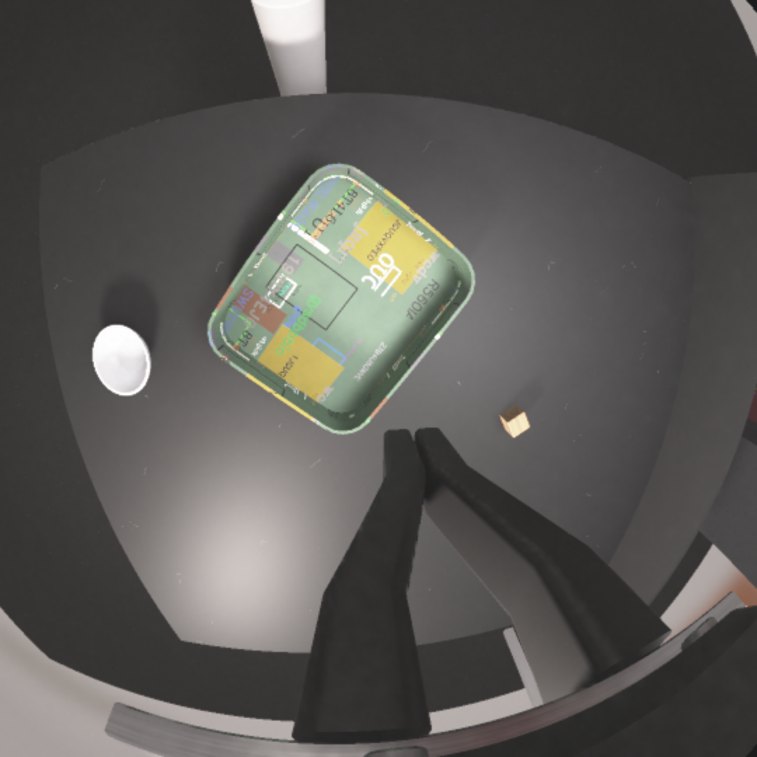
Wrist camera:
How far do I shift left or right to line up with the tray @ (x=341, y=299), in centimeters? Just the number. Use signs: + is right.
Answer: -1.9
14cm forward along the gripper axis — would that still leave it short of the bowl @ (x=121, y=359)?
Answer: Yes
By how much, and which way, is the bowl @ (x=121, y=359) off to the side of the gripper, in centimeters? Just the number. Use signs: + is right.
Answer: -29.2
The gripper must shift which way to line up with the cube @ (x=515, y=421), left or right?
Answer: right
